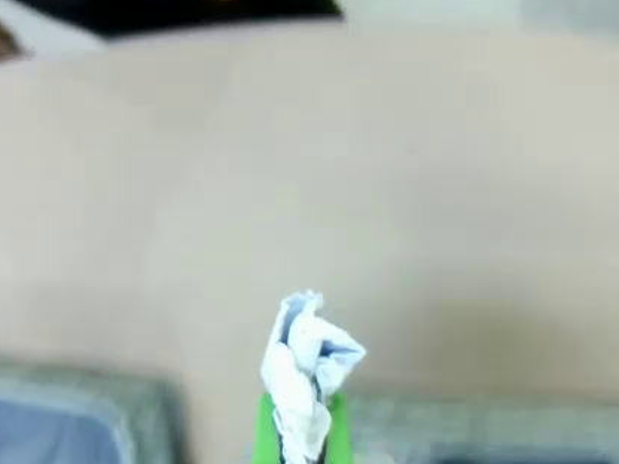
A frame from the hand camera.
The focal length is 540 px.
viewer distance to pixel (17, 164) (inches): 17.3
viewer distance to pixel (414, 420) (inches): 11.9
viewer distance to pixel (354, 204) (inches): 14.5
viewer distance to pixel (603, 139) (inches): 13.1
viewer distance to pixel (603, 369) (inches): 12.8
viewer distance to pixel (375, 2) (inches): 50.9
